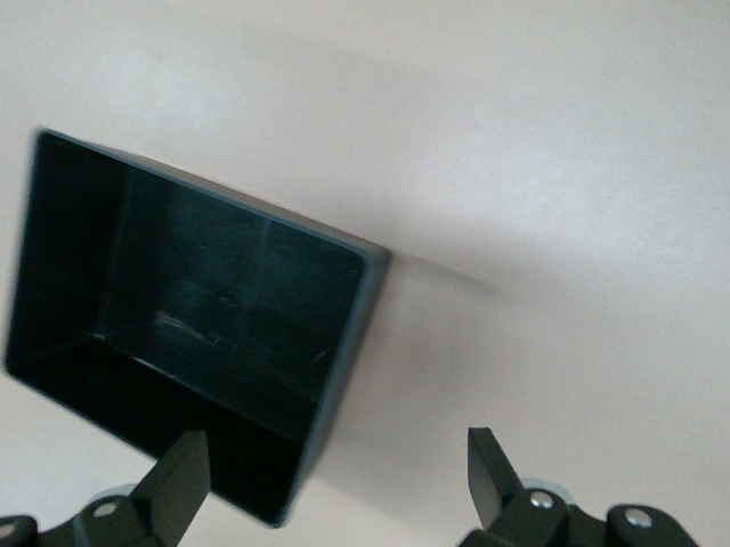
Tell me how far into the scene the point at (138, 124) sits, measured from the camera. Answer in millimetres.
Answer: About 464 millimetres from the camera.
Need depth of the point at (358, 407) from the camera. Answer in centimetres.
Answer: It's about 43.1 centimetres away.
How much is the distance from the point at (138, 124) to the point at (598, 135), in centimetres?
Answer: Around 44.2 centimetres, point to point.
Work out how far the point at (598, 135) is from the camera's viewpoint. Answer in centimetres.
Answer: Depth: 34.1 centimetres.
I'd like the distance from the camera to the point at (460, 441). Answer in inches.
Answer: The depth is 15.9 inches.
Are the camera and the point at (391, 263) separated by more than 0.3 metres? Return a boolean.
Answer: true
